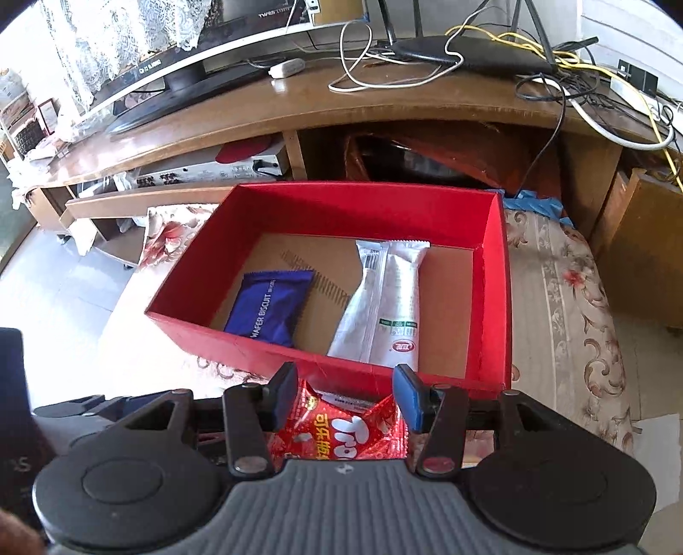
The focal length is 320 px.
- Estimate the distance from the camera to the spot at pixel (237, 440).
[A] 2.0 cm [B] 3.6 cm [C] 6.4 cm [D] 11.3 cm
- C
- i need the depth for the spot at pixel (182, 314)
[A] 5.7 cm [B] 27.6 cm [C] 12.5 cm
- B
- is the camera less than 30 cm away from the spot at pixel (503, 285)
[A] Yes [B] No
- A
- How far back from the lens is the spot at pixel (376, 195)?
[A] 20.6 cm [B] 29.9 cm [C] 62.6 cm [D] 43.3 cm
- B
